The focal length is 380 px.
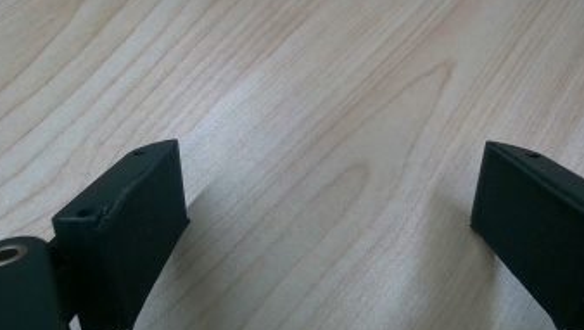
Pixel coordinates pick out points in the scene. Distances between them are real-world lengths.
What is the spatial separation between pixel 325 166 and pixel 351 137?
13 mm

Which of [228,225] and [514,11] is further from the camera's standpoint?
[514,11]

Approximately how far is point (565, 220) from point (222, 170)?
0.273ft

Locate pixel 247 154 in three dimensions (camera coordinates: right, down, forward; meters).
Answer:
(-0.013, -0.003, 0.113)

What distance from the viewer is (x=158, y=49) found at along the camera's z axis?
13.1 centimetres

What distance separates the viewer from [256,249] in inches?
3.97

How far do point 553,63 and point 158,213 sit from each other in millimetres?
136

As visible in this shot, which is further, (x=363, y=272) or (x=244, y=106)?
(x=244, y=106)

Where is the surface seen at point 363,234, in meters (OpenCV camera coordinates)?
(0.020, 0.019, 0.102)

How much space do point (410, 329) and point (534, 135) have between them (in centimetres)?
7.2

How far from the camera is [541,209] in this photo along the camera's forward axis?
7.1cm

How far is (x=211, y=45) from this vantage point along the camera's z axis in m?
0.132

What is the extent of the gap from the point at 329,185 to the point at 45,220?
0.080 meters

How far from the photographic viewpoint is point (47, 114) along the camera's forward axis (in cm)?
12.0

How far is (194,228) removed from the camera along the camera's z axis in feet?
0.339

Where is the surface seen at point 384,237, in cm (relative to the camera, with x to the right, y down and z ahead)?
(2.5, 2.0, 10.2)

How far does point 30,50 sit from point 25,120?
0.030 metres

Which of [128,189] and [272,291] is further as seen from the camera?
[272,291]

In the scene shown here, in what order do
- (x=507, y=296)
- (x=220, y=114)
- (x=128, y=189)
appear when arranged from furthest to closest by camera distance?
(x=220, y=114) > (x=507, y=296) > (x=128, y=189)

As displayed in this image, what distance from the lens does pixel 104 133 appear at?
0.117m

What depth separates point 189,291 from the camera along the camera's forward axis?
9.6 cm

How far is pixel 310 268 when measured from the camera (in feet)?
0.323

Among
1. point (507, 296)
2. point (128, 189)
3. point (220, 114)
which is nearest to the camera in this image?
point (128, 189)
